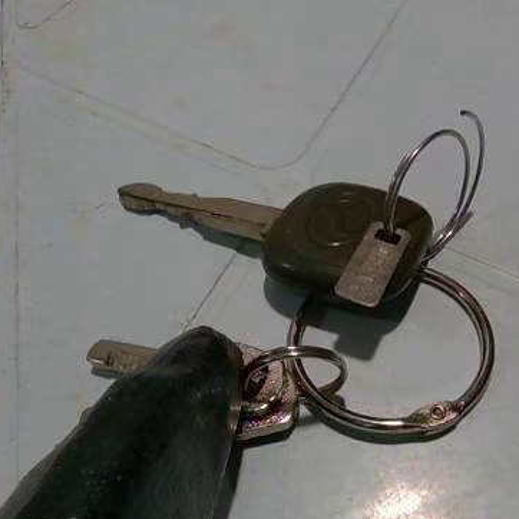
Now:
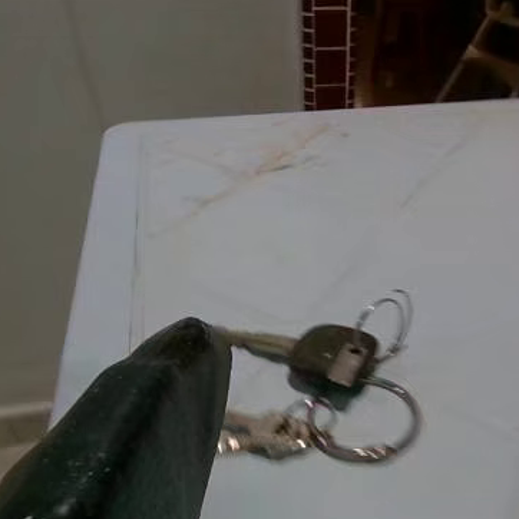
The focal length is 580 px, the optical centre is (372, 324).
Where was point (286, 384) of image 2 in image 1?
[261, 299]
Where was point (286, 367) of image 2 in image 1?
[260, 266]
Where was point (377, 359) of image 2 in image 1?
[426, 248]
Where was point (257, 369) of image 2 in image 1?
[216, 269]
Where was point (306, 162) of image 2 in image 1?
out of view
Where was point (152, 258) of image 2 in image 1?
[22, 57]
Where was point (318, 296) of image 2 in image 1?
[311, 122]
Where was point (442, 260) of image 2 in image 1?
[510, 54]
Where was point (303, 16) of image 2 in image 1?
out of view
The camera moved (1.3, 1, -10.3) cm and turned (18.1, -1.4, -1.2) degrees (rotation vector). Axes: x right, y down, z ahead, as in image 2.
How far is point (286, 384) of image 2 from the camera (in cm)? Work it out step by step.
Same point in image 1: (261, 299)
Lens distortion: small
Without the rotation = (261, 299) rotated by (-18.1, 1.4, 1.2) degrees = (271, 484)
Disparity in y = 484 - 384 = 100 px
Pixels from centre = 484 - 324 = 160 px
Depth = (focal length × move down - pixels from centre × move ahead) / disparity = (580 × 1 - 160 × (-10.3)) / 100 = (580 - (-1648)) / 100 = 2228 / 100 = 22.3 cm
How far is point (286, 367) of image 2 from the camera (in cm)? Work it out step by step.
Same point in image 1: (260, 266)
Lens distortion: small
Without the rotation = (260, 266) rotated by (-18.1, 1.4, 1.2) degrees = (272, 449)
Disparity in y = 449 - 367 = 82 px
Pixels from centre = 449 - 324 = 125 px
Depth = (focal length × move down - pixels from centre × move ahead) / disparity = (580 × 1 - 125 × (-10.3)) / 82 = (580 - (-1287.5)) / 82 = 1867.5 / 82 = 22.8 cm
